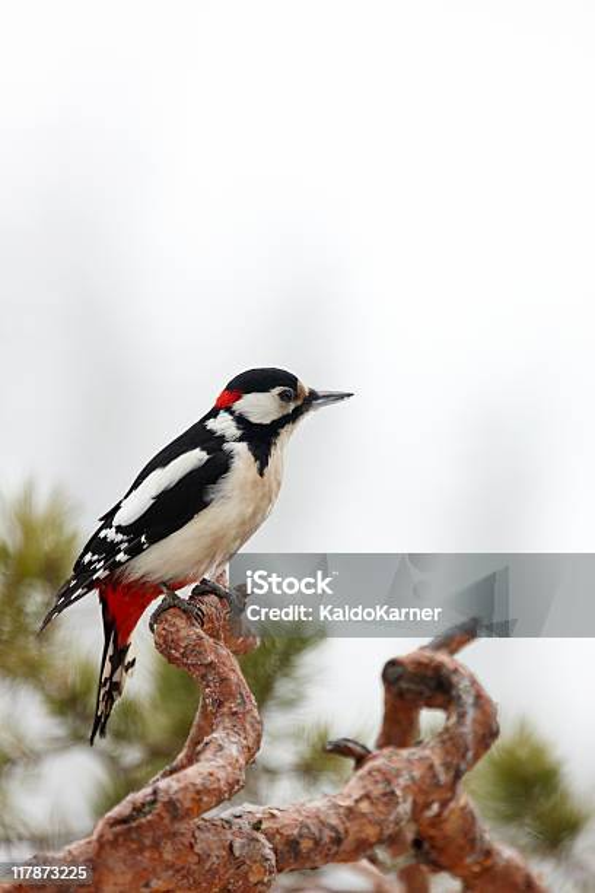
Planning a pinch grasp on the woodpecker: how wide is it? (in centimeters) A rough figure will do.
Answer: About 6 cm.
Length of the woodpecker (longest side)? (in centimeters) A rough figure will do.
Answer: Around 21 cm long.
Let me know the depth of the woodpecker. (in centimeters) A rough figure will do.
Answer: Maybe 99 cm.
